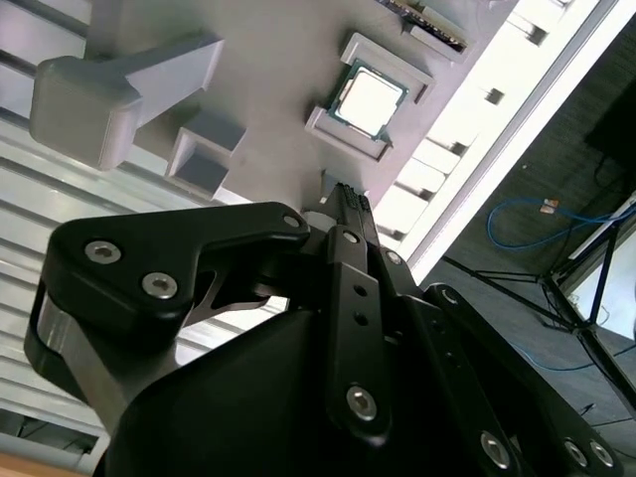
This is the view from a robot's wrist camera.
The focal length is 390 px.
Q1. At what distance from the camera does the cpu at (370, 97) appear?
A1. roughly 23.9 cm

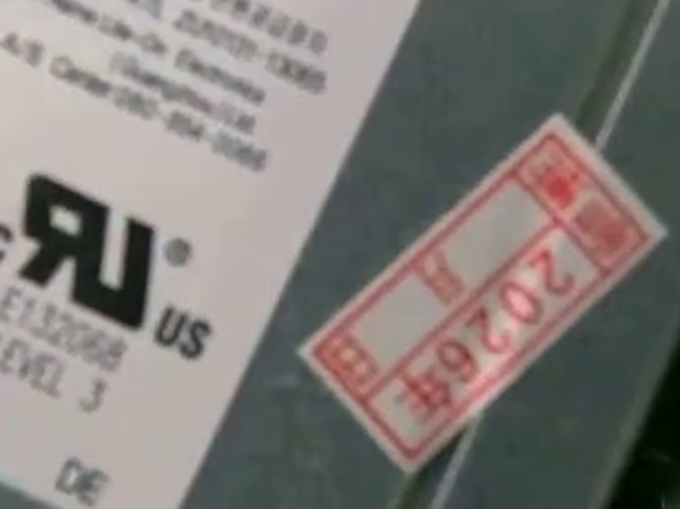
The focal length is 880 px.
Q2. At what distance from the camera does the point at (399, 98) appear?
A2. roughly 3.7 cm

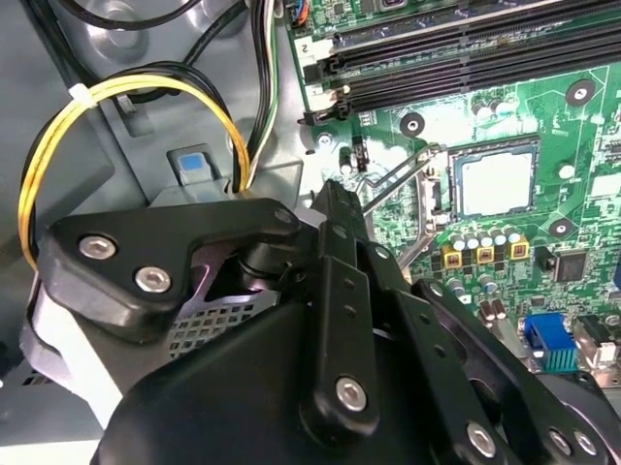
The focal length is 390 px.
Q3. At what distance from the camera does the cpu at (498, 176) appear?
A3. roughly 19.1 cm

